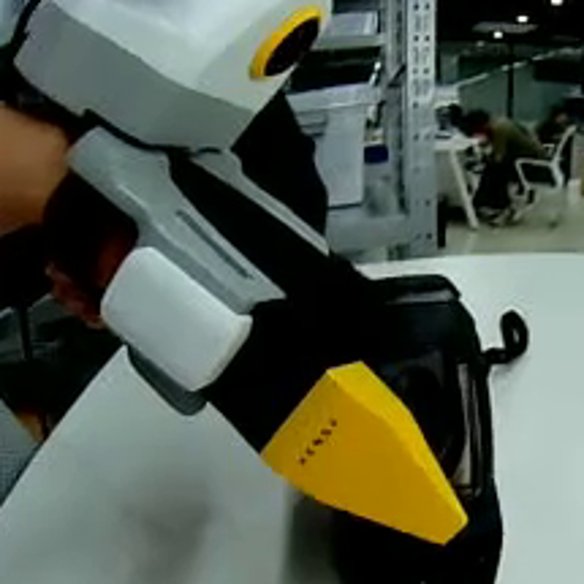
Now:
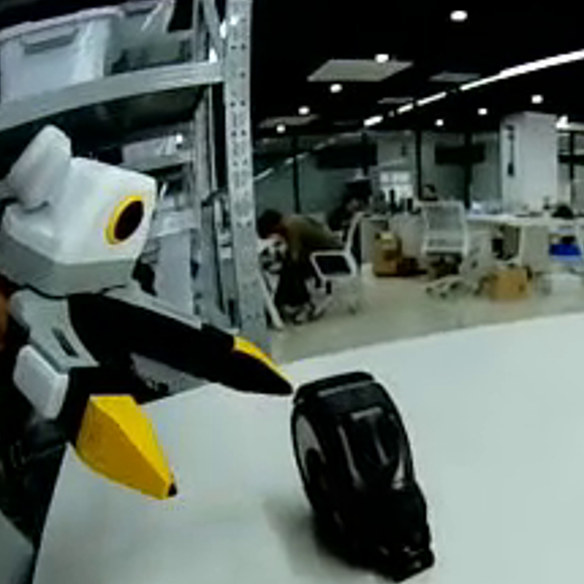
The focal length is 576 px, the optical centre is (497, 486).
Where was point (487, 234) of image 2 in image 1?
out of view
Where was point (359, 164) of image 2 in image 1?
[578, 81]
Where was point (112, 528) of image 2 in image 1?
[112, 444]
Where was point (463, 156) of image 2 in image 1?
out of view
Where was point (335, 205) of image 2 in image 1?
[547, 116]
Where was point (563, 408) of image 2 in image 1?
out of view
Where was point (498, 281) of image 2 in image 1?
out of view
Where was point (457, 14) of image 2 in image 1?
out of view
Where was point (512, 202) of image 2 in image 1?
out of view
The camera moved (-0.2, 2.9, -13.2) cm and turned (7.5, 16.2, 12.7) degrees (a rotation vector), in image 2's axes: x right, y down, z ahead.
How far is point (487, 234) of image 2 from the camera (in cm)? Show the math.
Match in image 1: out of view, so can't triangulate
Depth ≈ 445.0 cm
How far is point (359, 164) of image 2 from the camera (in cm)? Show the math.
Match in image 1: (578, 81)
Lens distortion: too large to triangulate
Depth ≈ 468.1 cm
